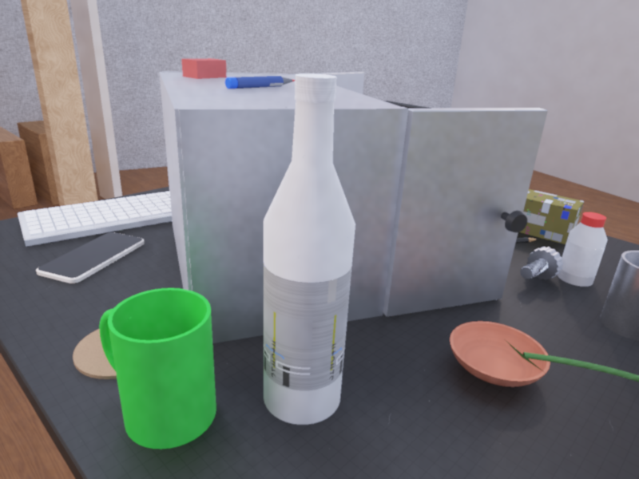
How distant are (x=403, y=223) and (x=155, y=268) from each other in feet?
1.227

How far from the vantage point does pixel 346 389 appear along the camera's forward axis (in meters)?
0.471

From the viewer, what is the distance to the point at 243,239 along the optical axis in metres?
0.489

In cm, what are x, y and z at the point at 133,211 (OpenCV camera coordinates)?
(-33.5, -5.0, 83.6)

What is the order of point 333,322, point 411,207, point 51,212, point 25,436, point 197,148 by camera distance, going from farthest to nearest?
point 25,436 > point 51,212 > point 411,207 > point 197,148 > point 333,322

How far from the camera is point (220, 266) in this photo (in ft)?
1.617

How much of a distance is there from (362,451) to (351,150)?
292 millimetres

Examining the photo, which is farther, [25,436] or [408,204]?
[25,436]

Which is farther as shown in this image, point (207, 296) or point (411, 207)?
point (411, 207)

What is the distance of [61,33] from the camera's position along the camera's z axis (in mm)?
2152

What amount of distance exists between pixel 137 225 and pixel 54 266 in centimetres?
17.7

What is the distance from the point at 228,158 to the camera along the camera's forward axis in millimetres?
449

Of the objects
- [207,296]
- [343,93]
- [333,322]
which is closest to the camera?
[333,322]

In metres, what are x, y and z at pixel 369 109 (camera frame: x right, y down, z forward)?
(0.051, -0.134, 0.477)

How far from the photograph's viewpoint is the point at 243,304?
521 millimetres

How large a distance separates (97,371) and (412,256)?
0.370m

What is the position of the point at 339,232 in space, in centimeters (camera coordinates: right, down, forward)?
(1.6, -0.5, 35.9)

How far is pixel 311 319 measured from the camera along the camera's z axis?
14.95 inches

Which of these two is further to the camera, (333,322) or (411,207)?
(411,207)

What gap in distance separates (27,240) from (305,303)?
56.7cm

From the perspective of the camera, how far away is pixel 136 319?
16.34 inches

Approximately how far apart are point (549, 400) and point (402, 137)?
0.312 metres

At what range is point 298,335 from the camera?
38.6cm
